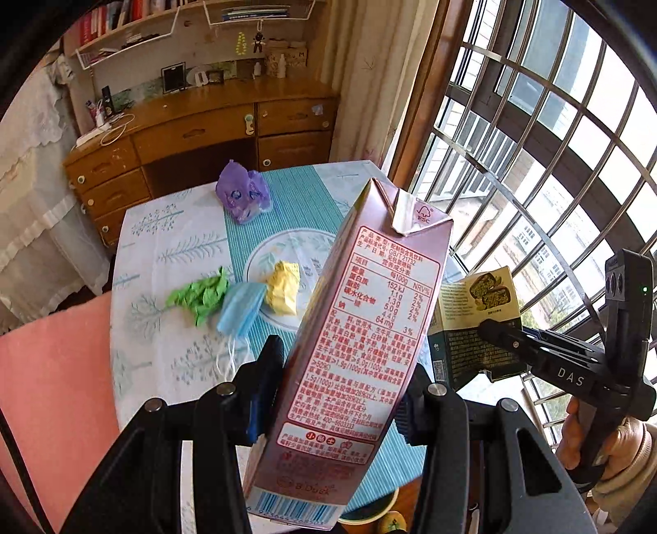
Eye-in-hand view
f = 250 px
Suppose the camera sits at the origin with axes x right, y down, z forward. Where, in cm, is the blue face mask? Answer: (-11.7, 4.2, 33.5)
